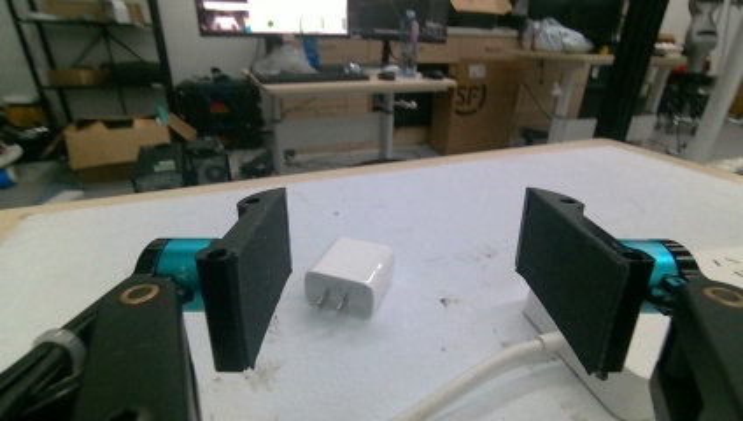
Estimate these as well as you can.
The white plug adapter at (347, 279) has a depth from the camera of 9.2 inches.
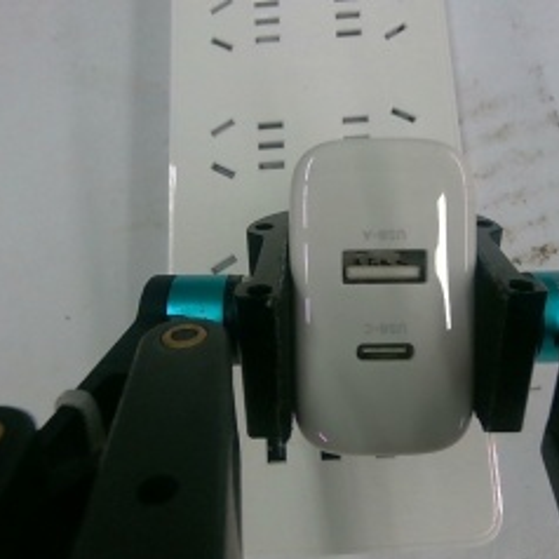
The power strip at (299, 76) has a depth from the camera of 6.1 inches.
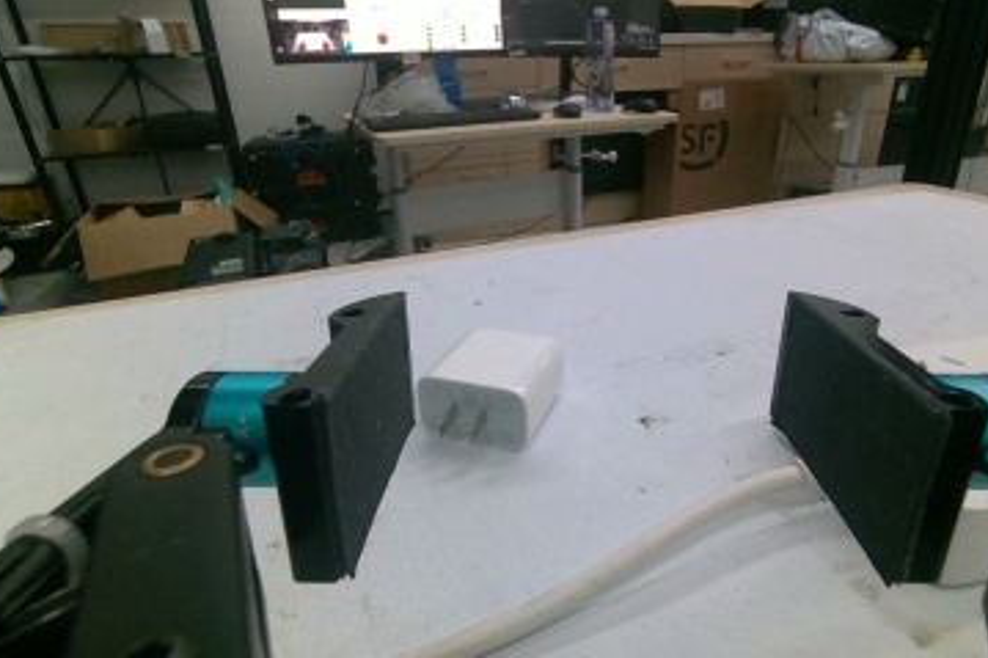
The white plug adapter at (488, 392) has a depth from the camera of 9.0 inches.
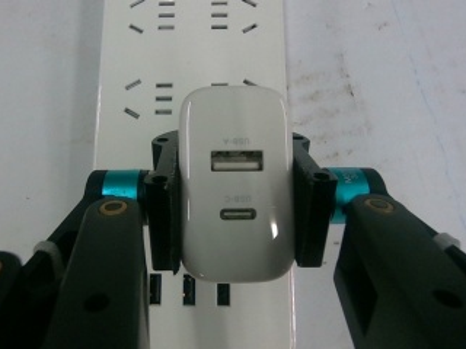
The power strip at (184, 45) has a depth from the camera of 5.8 inches.
